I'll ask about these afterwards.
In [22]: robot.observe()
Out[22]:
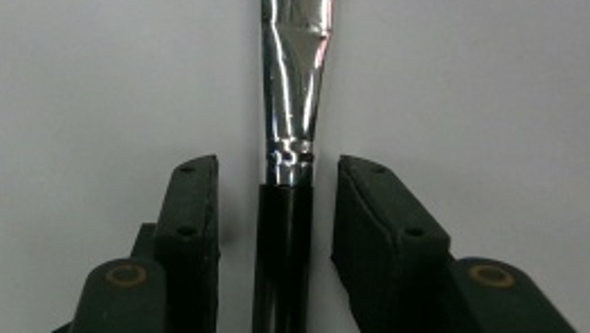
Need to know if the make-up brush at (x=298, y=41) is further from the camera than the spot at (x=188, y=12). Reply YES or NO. NO
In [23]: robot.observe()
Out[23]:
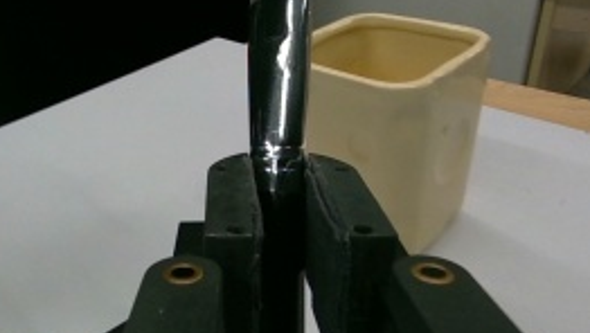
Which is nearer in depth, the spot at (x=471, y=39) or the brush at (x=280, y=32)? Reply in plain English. Looks like the brush at (x=280, y=32).
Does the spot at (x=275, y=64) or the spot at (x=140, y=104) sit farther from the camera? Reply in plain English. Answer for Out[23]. It would be the spot at (x=140, y=104).
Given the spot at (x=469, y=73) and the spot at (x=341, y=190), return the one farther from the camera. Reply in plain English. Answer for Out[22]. The spot at (x=469, y=73), by depth.
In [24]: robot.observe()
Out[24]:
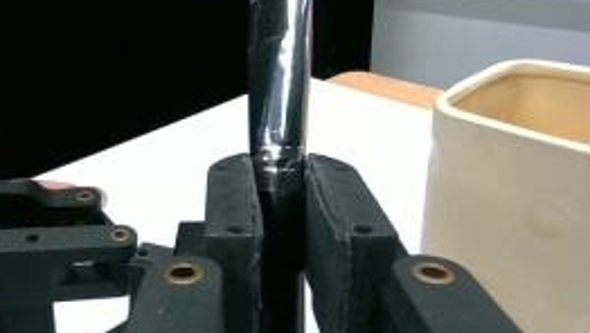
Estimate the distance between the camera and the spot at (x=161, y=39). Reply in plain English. 109.6 cm or so.
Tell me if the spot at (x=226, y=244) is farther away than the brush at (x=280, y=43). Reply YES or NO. NO
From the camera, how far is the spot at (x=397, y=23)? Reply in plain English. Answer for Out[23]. The depth is 27.4 cm.
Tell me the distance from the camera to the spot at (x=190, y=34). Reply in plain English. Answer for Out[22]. Close to 11.2 cm.
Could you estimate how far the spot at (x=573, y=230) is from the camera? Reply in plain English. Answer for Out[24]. 19.3 cm.
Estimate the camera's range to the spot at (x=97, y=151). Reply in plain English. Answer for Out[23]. It's 38.9 cm away.
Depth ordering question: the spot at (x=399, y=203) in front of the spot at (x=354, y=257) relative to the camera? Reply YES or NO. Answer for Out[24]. NO
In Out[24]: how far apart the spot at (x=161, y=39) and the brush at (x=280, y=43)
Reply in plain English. About 108.4 cm.
